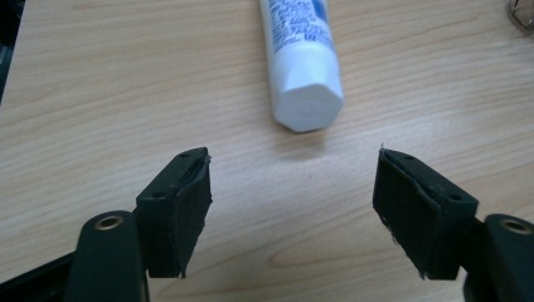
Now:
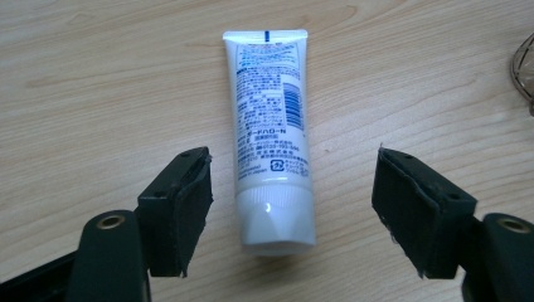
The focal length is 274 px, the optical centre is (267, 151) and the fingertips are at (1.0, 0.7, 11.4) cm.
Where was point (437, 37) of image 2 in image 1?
out of view
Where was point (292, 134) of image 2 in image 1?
[321, 23]
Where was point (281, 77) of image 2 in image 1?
out of view
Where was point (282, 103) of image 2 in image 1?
[311, 5]
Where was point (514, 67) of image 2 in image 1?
[511, 7]
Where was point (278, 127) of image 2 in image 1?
[309, 18]
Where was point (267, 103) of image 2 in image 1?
[298, 5]
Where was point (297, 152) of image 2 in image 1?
[326, 34]
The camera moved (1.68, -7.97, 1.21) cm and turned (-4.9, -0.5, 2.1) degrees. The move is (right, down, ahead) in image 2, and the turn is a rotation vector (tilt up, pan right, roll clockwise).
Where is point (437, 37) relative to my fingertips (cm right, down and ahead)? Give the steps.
Same point in image 1: out of view, so can't triangulate
Estimated depth ≈ 20.8 cm
Right of the camera ≈ 13.1 cm
Down from the camera ≈ -8.8 cm
Offset = (right, down, depth) - fingertips = (13.1, -8.8, 20.8) - (1.0, 0.7, 11.4) = (12.1, -9.5, 9.4) cm
Between the fingers? no
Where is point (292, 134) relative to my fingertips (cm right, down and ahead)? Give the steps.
Same point in image 1: (321, 23)
Lens distortion: small
Corrected for the turn = (321, 23) rotated by (4.9, 0.5, -2.1) degrees = (321, -9)
Disparity in y = -9 - 134 = -143 px
Pixels from centre = -9 - 151 = -160 px
Depth = (focal length * move down - pixels from centre * move ahead) / disparity = (274 * (-7.97) - (-160) * 1.21) / (-143) = (-2183.78 - (-193.6)) / (-143) = -1990.18 / (-143) = 13.9 cm
Right of the camera = (x - centre x) * depth / focal length = (292 - 267) * 13.9 / 274 = 1.3 cm
Down from the camera = (y - centre y) * depth / focal length = (134 - 151) * 13.9 / 274 = -0.9 cm
Offset = (right, down, depth) - fingertips = (1.3, -0.9, 13.9) - (1.0, 0.7, 11.4) = (0.3, -1.6, 2.5) cm
Between the fingers? no
